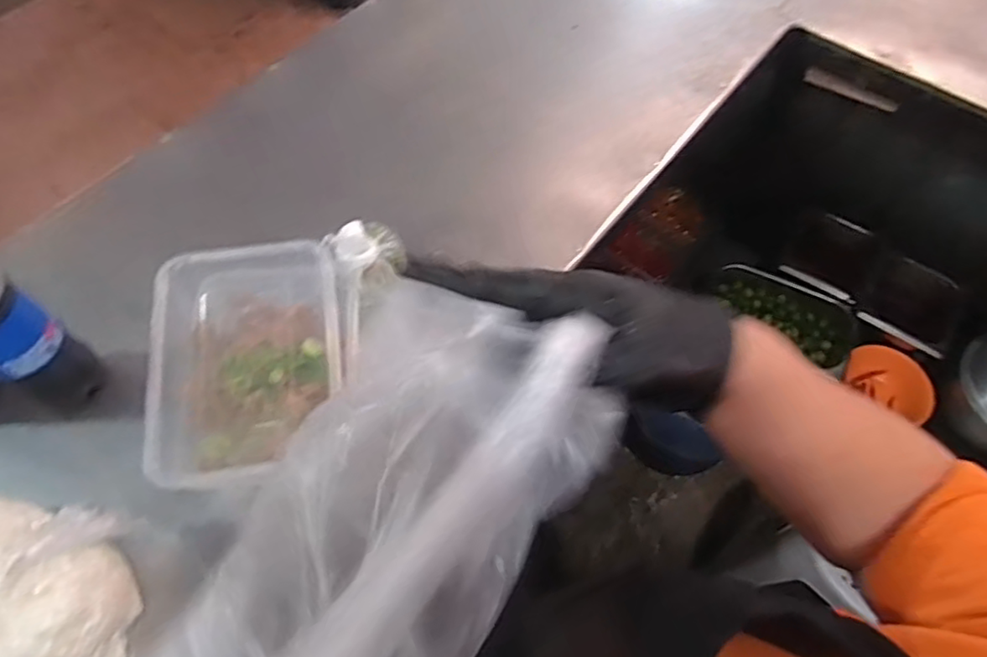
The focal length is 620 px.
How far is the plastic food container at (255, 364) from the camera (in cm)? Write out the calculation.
Edges: (243, 246), (243, 482)
Real span ≈ 16.4 cm
Span in pixels = 482 - 246 = 236 px
Depth = focal length × real span / span in pixels = 620 × 16.4 / 236 = 43.1 cm
